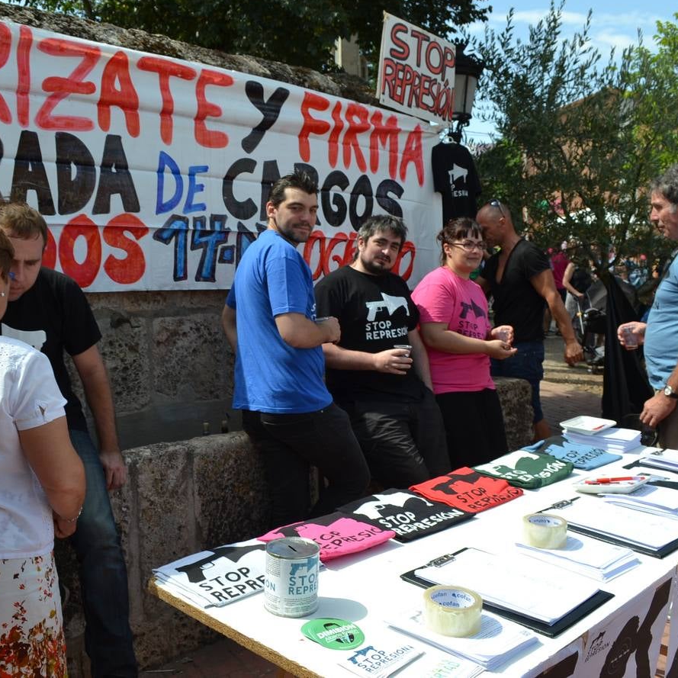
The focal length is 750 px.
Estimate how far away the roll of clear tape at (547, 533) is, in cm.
213.5
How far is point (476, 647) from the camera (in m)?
1.650
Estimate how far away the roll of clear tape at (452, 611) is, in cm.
167.9
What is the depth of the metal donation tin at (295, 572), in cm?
178.6
